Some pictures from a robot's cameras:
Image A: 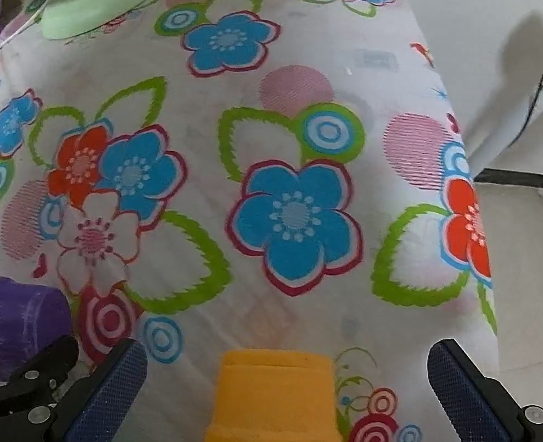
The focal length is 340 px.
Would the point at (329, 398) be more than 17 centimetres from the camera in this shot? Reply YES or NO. NO
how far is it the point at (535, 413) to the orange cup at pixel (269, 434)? About 9.4 centimetres
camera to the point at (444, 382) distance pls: About 9.3 centimetres
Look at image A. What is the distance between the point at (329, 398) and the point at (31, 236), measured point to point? About 22.8 centimetres
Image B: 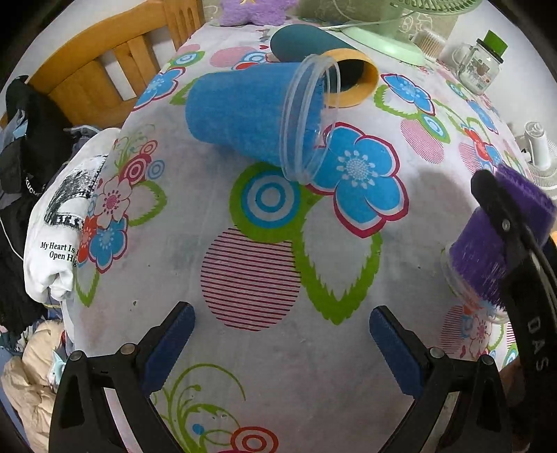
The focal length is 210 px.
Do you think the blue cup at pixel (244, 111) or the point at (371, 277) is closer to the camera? The blue cup at pixel (244, 111)
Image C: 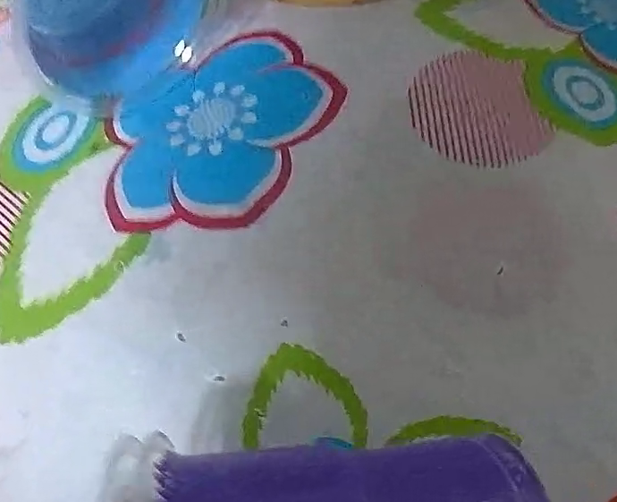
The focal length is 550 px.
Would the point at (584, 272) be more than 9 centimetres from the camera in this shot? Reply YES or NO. YES
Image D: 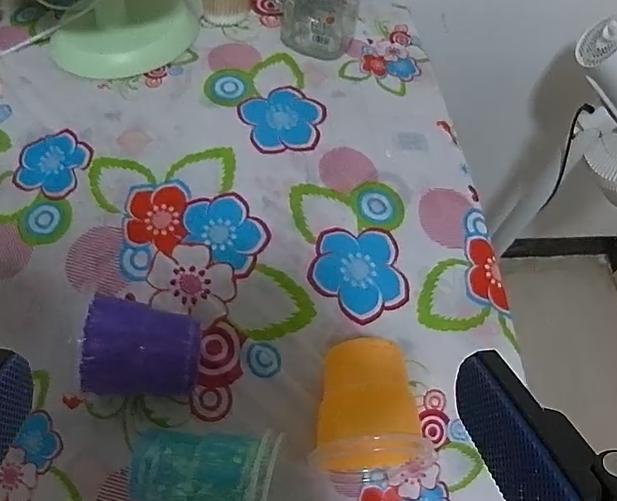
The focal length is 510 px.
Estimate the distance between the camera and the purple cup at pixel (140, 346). About 28.9 centimetres
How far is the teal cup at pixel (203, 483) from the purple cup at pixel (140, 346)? About 9.0 centimetres
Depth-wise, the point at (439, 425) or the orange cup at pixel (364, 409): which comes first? The orange cup at pixel (364, 409)
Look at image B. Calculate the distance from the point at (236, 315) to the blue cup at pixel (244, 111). About 10.8 centimetres
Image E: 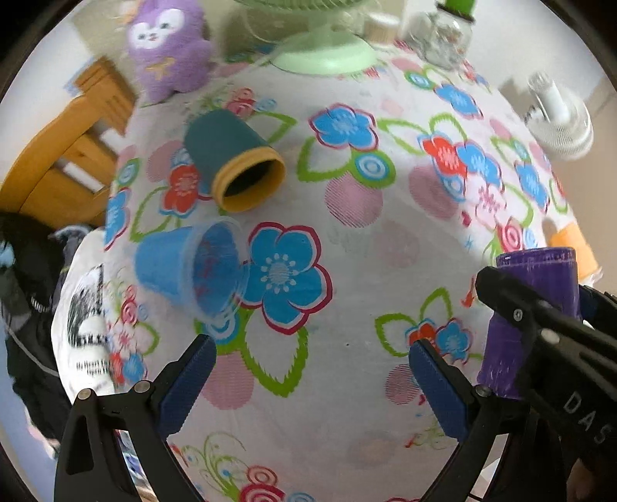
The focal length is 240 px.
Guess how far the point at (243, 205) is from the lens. About 21.0 centimetres
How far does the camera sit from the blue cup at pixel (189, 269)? About 13.1 centimetres
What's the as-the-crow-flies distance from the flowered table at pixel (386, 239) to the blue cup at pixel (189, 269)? About 16.0 centimetres
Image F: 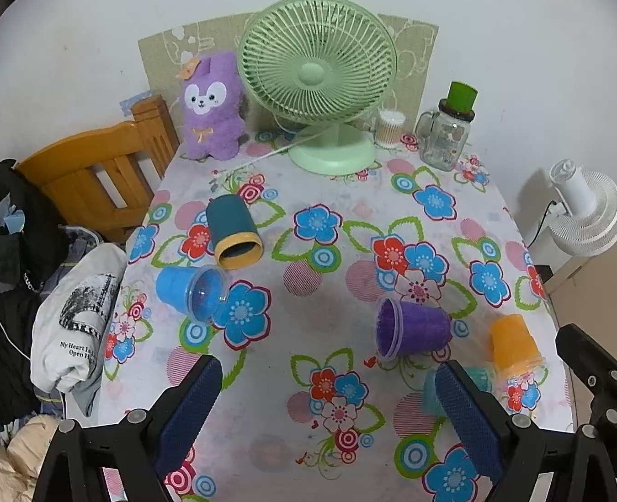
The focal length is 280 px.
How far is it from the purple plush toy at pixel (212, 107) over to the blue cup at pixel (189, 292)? About 36.2 centimetres
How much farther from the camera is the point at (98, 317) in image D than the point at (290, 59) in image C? 7.9 centimetres
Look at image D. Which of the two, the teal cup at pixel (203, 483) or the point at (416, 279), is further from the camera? The point at (416, 279)
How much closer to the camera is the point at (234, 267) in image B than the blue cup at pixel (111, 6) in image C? 8.1 centimetres
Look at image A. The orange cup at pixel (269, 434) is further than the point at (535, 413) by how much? About 5.4 centimetres
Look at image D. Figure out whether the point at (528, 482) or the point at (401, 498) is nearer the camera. The point at (528, 482)
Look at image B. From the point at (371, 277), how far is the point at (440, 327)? About 7.2 centimetres
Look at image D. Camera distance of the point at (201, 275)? About 38.4 centimetres
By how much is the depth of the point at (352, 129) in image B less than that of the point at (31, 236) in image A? 5.2 centimetres
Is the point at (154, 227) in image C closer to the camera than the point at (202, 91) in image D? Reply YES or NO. YES
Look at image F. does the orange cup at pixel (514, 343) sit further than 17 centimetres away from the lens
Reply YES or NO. YES
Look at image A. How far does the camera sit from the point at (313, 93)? About 23.6 centimetres
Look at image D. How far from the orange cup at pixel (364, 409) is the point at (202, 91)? About 35.4 centimetres
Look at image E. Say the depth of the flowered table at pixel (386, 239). About 20.3 centimetres
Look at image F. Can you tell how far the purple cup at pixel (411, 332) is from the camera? About 27.2 centimetres
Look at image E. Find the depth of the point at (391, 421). About 16.9 centimetres
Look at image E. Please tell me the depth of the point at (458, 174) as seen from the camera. About 21.6 centimetres
